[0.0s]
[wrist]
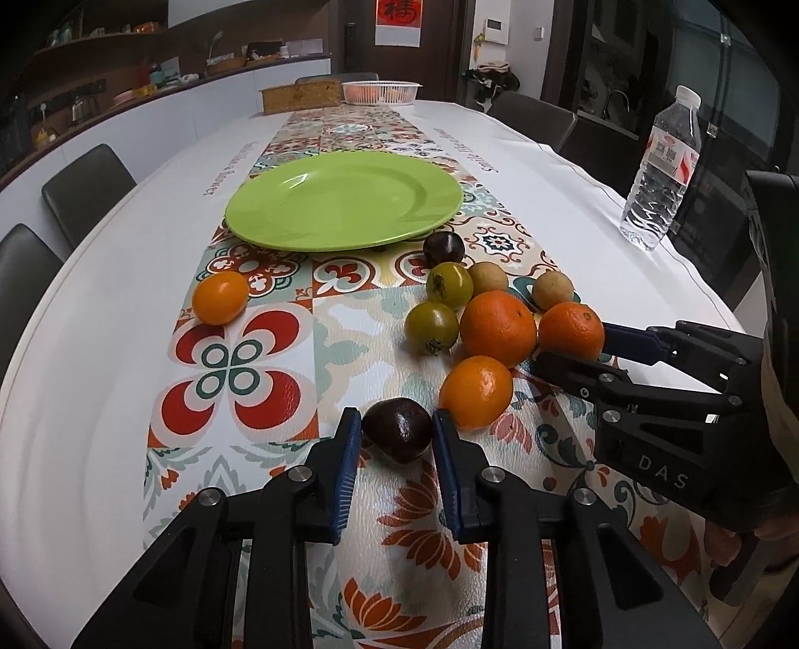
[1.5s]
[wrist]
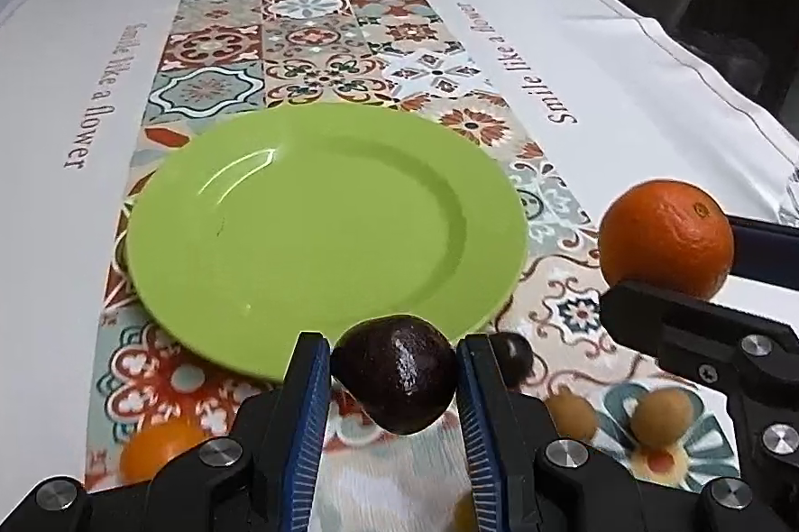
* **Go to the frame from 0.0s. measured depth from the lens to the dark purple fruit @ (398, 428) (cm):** 11
